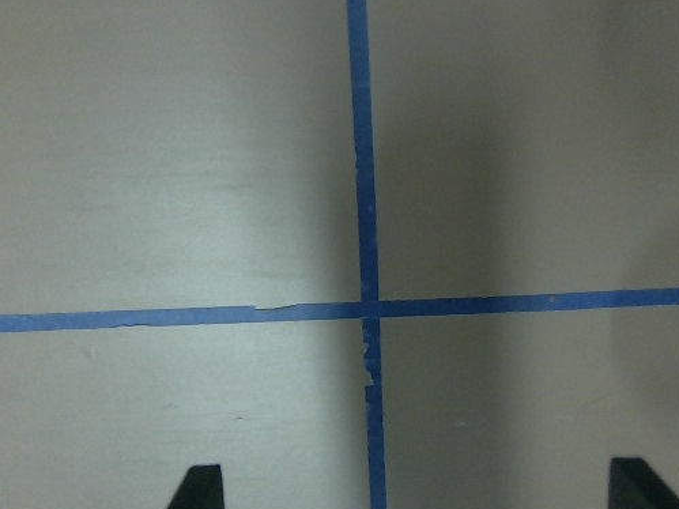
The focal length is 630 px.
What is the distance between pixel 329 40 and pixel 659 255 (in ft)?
0.695

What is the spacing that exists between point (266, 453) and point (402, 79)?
22.9 cm

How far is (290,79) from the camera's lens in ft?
1.054

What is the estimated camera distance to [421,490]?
383 millimetres

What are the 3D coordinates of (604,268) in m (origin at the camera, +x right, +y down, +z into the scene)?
(0.147, 0.008, 0.344)

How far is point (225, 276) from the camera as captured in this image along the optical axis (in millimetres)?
350

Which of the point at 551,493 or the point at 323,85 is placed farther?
the point at 551,493

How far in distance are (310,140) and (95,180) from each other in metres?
0.115

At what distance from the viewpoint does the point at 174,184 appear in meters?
0.337

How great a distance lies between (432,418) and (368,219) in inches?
4.94

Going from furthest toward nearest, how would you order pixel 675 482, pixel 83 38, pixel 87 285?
pixel 675 482 > pixel 87 285 > pixel 83 38

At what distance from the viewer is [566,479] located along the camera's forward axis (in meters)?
0.380

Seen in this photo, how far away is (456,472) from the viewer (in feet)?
1.246

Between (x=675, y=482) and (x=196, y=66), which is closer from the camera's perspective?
(x=196, y=66)

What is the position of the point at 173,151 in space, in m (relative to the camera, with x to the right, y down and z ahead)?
(-0.087, -0.054, 0.332)

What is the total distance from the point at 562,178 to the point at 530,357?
10.3 cm

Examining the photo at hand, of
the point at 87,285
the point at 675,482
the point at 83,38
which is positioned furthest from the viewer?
the point at 675,482

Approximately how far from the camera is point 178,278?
0.350 m

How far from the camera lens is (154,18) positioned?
0.315 m

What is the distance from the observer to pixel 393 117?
32.5cm

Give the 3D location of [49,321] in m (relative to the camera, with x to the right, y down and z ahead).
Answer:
(-0.162, 0.038, 0.359)

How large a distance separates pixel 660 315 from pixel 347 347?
0.178 meters

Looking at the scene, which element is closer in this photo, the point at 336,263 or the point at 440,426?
the point at 336,263
